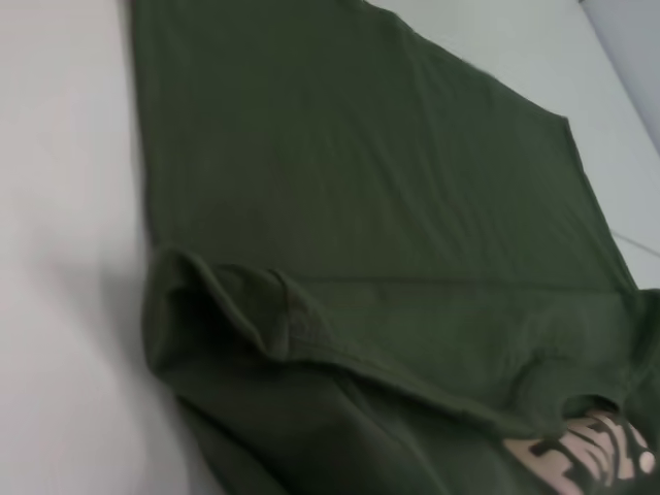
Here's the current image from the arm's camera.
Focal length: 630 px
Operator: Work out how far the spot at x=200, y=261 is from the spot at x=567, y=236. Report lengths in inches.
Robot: Approximately 15.9 in.
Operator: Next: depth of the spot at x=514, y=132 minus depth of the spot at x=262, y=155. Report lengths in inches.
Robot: Approximately 10.2 in.
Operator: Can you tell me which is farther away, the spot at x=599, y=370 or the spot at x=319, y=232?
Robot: The spot at x=599, y=370.
